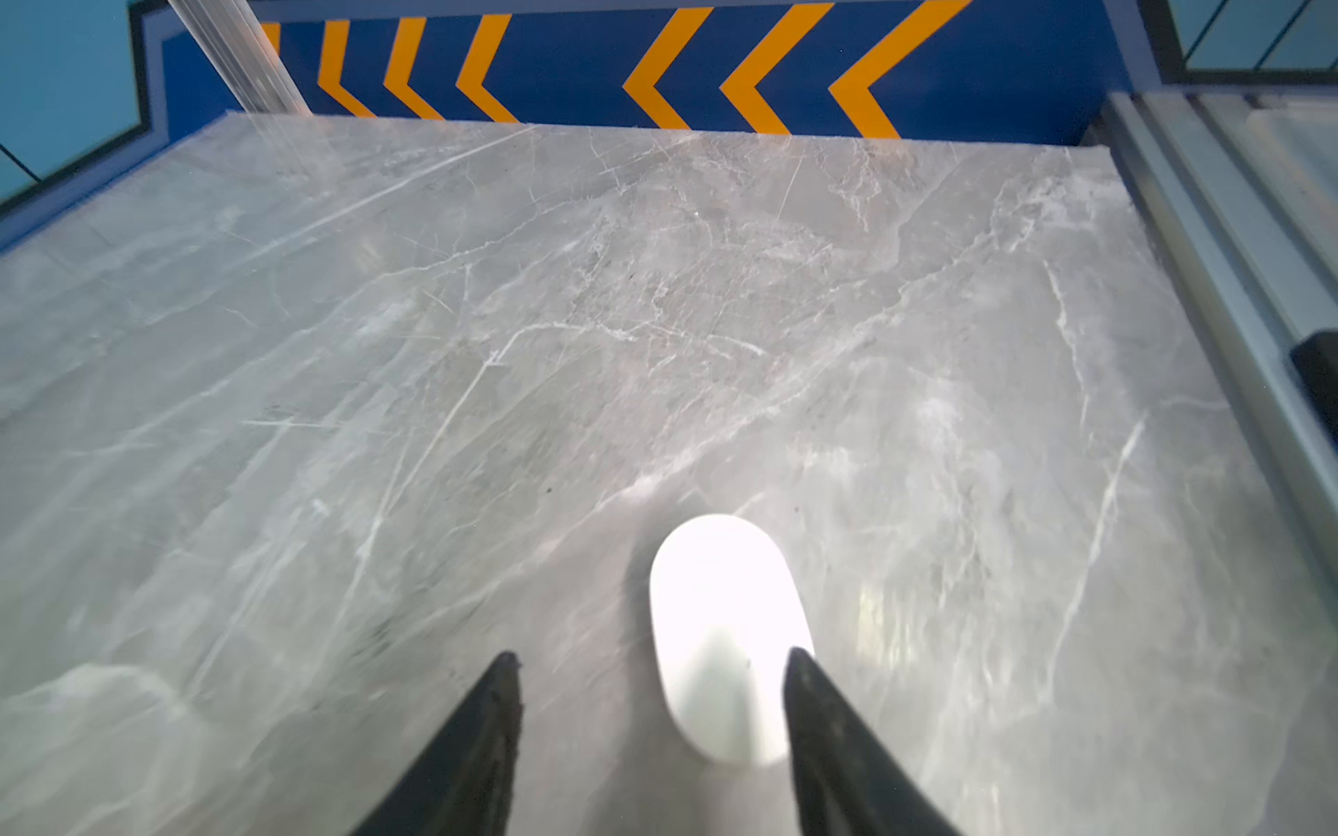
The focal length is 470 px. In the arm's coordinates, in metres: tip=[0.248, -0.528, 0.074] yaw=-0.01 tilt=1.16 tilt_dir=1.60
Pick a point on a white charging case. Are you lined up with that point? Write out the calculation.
White charging case: pixel (723, 615)
Where the gripper would land if lowered straight down: (665, 723)
Error right in the picture ≈ 0.018 m
Error up in the picture ≈ 0.020 m
Picture right, in the arm's axes = (cos(yaw), sin(yaw)) = (cos(-0.01), sin(-0.01)) = (1.000, -0.010)
Picture up, in the arm's axes = (-sin(yaw), cos(yaw)) = (0.010, 1.000)
Move = error right × picture right + error up × picture up = 0.018 × (1.000, -0.010) + 0.020 × (0.010, 1.000) = (0.018, 0.020) m
New position = tip + move = (0.248, -0.528) + (0.018, 0.020) = (0.266, -0.508) m
Length of the move = √(0.018² + 0.020²) = 0.027 m
Lined up (within 0.02 m)? 0.027 ≥ 0.02, so no
